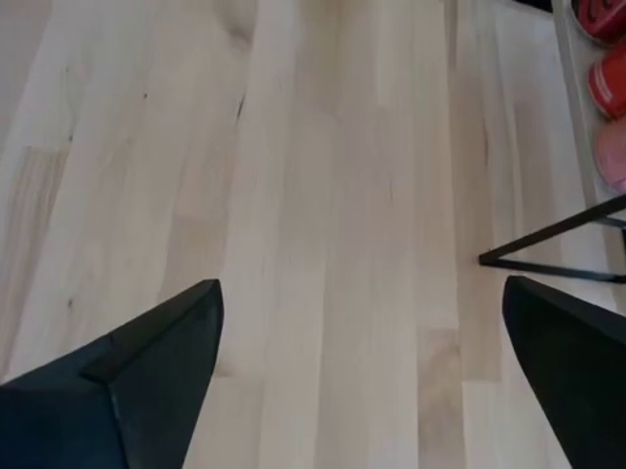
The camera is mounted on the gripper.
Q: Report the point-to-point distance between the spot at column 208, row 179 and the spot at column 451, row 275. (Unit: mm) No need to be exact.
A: 258 millimetres.
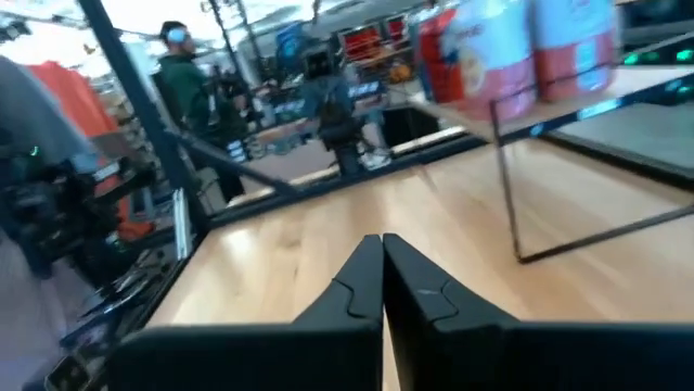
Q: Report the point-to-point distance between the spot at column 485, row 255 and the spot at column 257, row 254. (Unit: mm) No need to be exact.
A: 369 millimetres.
